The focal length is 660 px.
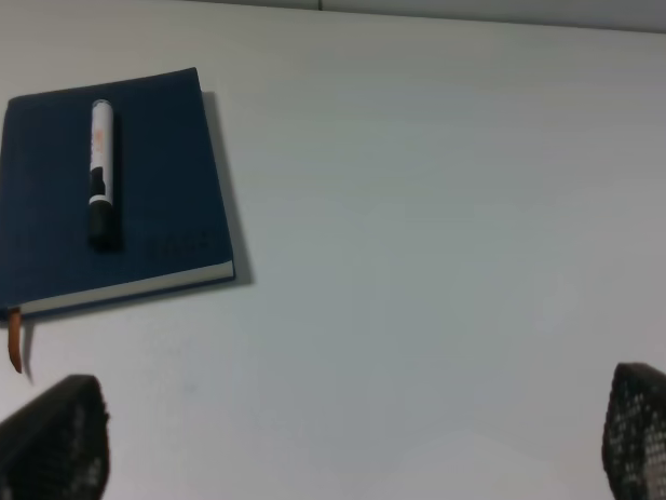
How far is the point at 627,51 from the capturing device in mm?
604

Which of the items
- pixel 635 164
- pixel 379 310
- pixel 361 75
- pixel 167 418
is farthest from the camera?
pixel 361 75

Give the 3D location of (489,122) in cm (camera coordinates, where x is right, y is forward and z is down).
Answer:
(12.9, 54.5, -10.5)

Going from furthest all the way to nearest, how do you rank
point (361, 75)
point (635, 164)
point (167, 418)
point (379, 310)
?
point (361, 75) → point (635, 164) → point (379, 310) → point (167, 418)

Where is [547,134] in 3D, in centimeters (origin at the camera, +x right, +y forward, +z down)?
(17.4, 53.6, -9.4)

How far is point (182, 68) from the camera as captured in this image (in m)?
0.587

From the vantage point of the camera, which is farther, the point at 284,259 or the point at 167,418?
the point at 284,259

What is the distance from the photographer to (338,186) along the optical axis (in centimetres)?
50.1

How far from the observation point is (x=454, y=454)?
0.374m

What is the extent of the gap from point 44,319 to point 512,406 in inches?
11.76

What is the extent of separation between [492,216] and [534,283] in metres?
0.063

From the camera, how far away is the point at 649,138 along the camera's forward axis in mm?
532

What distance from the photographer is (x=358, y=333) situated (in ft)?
1.387

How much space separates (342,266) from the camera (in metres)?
0.455

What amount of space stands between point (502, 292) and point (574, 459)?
11.5 cm

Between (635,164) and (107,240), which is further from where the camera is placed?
(635,164)

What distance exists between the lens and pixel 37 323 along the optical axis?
428 millimetres

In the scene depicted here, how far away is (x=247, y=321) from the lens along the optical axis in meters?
0.428

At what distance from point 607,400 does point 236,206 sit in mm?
281

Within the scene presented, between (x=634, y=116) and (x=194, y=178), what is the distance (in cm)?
36.2

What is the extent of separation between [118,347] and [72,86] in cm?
26.6

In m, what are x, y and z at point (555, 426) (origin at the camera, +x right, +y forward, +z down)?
(0.129, 0.385, 0.102)
